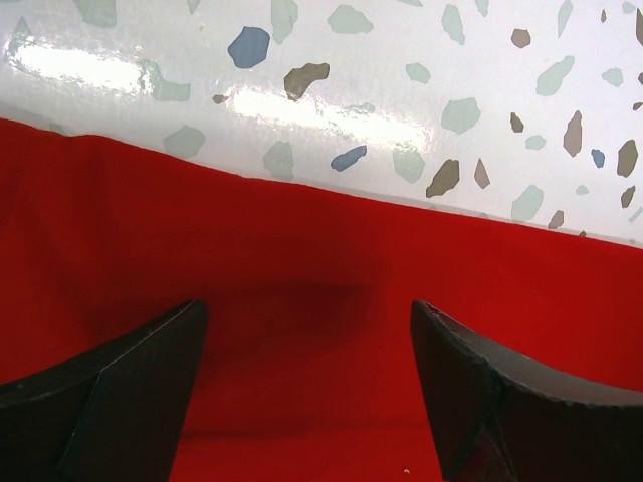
Operator: Let me know the depth of pixel (x=555, y=347). Round it.
Robot: 0.21 m
Operator: Let me know the depth of pixel (x=244, y=459). Round it.
Robot: 0.17 m
Operator: Let me know the depth of pixel (x=593, y=354). Round it.
Robot: 0.23 m
Operator: Let me know the depth of pixel (x=374, y=381). Round it.
Robot: 0.18 m
Operator: Let me know the depth of pixel (x=270, y=137). Round it.
Robot: 0.15 m
